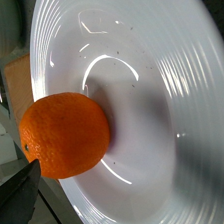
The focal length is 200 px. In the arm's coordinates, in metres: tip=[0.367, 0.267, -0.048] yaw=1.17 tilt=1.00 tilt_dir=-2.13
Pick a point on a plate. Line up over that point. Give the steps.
Plate: pixel (178, 123)
Where the gripper would land: (166, 144)
Error right in the image ≈ 0.020 m
Error up in the image ≈ 0.026 m
Image right, in the arm's axes = (cos(yaw), sin(yaw)) = (cos(1.17), sin(1.17)) = (0.390, 0.921)
Image up, in the arm's axes = (-sin(yaw), cos(yaw)) = (-0.921, 0.390)
Move = error right × image right + error up × image up = 0.020 × (0.390, 0.921) + 0.026 × (-0.921, 0.390) = (-0.016, 0.029) m
New position = tip + move = (0.367, 0.267) + (-0.016, 0.029) = (0.351, 0.296) m
Distance to move = √((-0.016)² + 0.029²) = 0.033 m
Already lined up (within 0.02 m)? 0.033 ≥ 0.02, so no
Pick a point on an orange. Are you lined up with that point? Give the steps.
Orange: pixel (66, 135)
Where the gripper would land: (166, 144)
Error right in the image ≈ -0.052 m
Error up in the image ≈ -0.005 m (measured in the arm's xy plane; from this camera angle, the point appears above the landing spot)
Image right, in the arm's axes = (cos(yaw), sin(yaw)) = (cos(1.17), sin(1.17)) = (0.390, 0.921)
Image up, in the arm's axes = (-sin(yaw), cos(yaw)) = (-0.921, 0.390)
Move = error right × image right + error up × image up = -0.052 × (0.390, 0.921) + (-0.005) × (-0.921, 0.390) = (-0.016, -0.050) m
New position = tip + move = (0.367, 0.267) + (-0.016, -0.050) = (0.351, 0.217) m
Distance to move = √((-0.016)² + (-0.050)²) = 0.052 m
Lined up (within 0.02 m)? 0.052 ≥ 0.02, so no
